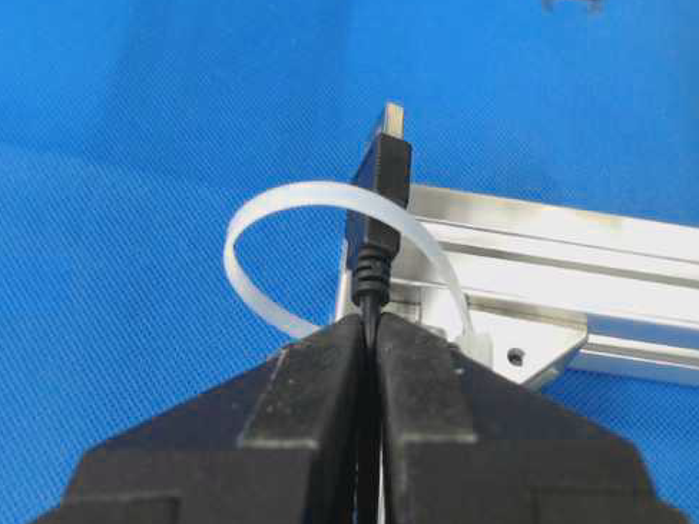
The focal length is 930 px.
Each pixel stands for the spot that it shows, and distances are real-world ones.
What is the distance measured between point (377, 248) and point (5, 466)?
0.357ft

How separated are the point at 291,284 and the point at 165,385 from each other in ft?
0.139

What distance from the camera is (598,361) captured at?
0.226m

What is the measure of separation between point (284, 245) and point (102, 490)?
0.169 meters

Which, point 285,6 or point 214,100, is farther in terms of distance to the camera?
point 285,6

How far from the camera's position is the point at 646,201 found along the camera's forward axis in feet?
0.890

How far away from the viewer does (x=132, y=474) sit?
8.6cm

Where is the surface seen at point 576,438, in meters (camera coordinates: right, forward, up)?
(0.023, 0.091, -0.018)

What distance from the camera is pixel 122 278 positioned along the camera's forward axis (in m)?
0.239

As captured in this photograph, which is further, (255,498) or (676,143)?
(676,143)

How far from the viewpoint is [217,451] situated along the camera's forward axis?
0.301ft

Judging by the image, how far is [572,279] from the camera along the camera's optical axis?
214 millimetres

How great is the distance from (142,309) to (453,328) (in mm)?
81

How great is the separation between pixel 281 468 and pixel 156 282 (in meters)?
0.158

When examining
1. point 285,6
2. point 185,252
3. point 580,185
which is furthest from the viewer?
point 285,6

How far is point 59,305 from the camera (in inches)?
9.14

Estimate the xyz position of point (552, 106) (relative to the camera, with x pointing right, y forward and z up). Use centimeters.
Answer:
(6.3, 28.9, 4.8)

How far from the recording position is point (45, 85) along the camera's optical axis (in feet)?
0.898

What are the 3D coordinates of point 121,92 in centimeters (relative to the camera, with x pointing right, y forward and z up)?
(-6.6, 27.5, 4.9)

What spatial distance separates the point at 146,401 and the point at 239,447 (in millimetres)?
133

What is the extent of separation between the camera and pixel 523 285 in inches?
8.35

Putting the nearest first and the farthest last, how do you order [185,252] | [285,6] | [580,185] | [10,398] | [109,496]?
[109,496] < [10,398] < [185,252] < [580,185] < [285,6]
